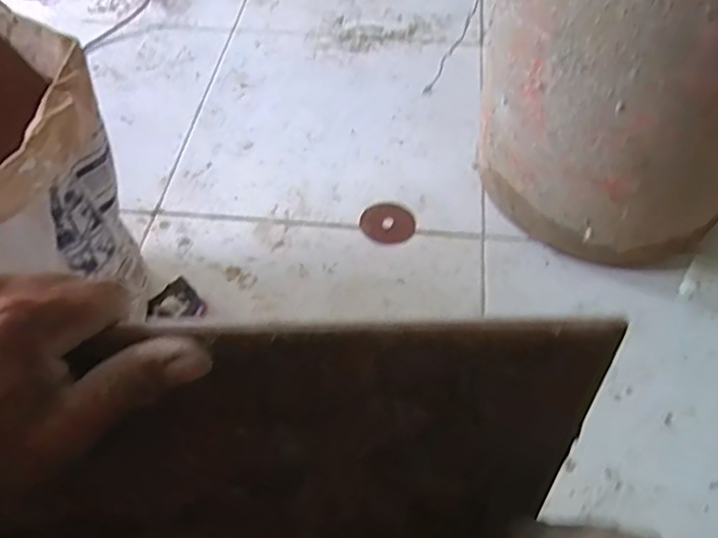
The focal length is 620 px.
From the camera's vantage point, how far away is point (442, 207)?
0.969 metres

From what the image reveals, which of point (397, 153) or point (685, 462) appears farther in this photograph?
point (397, 153)

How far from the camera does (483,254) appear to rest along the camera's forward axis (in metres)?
0.911

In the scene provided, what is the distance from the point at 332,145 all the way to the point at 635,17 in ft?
1.837

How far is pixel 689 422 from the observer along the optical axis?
0.741 meters

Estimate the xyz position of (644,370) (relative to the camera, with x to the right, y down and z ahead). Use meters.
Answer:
(0.365, 0.130, 0.783)

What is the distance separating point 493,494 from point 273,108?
905 millimetres

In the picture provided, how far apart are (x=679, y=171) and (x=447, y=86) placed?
530 mm

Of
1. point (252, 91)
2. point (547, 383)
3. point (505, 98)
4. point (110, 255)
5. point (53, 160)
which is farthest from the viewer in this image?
point (252, 91)

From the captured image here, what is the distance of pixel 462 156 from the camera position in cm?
103.8

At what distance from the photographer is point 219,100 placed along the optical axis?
3.799ft

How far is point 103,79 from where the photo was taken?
1.192m

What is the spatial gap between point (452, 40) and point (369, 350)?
1.124 metres

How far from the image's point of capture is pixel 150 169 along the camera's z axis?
1033 millimetres

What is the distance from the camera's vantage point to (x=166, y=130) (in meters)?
1.091

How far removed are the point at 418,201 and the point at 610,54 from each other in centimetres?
40.9

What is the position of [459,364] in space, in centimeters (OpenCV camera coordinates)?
(4.4, 4.1, 26.8)

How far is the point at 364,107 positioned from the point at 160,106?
37.2cm

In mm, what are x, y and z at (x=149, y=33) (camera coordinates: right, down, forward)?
(-423, -478, 1276)

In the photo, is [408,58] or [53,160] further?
[408,58]

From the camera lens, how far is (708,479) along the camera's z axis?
2.295 ft

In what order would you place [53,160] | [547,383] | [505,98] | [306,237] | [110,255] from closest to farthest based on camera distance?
[547,383], [53,160], [110,255], [505,98], [306,237]

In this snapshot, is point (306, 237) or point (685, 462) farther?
point (306, 237)
